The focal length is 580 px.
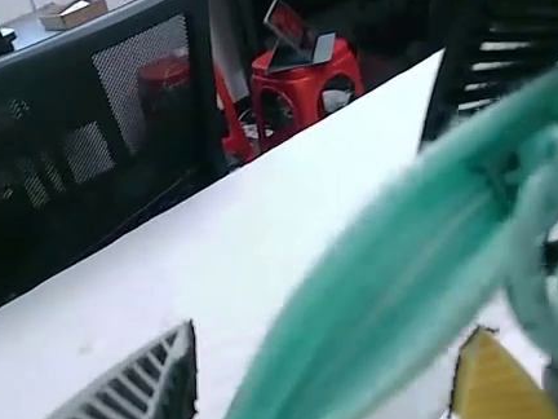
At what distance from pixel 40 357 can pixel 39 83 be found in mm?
255

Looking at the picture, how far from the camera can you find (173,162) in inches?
29.24

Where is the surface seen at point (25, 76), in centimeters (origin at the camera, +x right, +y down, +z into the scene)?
(-23.0, -12.0, 51.7)

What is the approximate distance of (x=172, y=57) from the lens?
2.106ft

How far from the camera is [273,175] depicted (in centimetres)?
59.6

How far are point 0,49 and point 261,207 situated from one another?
0.816 meters

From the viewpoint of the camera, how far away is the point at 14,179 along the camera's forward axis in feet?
1.958

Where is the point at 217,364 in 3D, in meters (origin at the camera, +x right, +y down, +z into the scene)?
(-0.042, 0.105, 0.392)

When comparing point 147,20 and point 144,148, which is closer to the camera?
point 147,20

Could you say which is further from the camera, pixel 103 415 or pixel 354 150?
pixel 354 150

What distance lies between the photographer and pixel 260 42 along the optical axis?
7.524 ft

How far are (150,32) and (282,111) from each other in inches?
54.01

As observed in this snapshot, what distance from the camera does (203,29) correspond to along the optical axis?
647 mm

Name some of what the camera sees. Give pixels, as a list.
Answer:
- pouch (401, 290)
- black mesh panel (78, 159)

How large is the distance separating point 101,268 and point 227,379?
0.655 feet

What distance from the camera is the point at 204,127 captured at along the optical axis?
75.0cm

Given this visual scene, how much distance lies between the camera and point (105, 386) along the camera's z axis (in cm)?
10.3

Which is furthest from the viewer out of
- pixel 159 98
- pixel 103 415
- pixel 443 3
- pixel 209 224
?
pixel 443 3
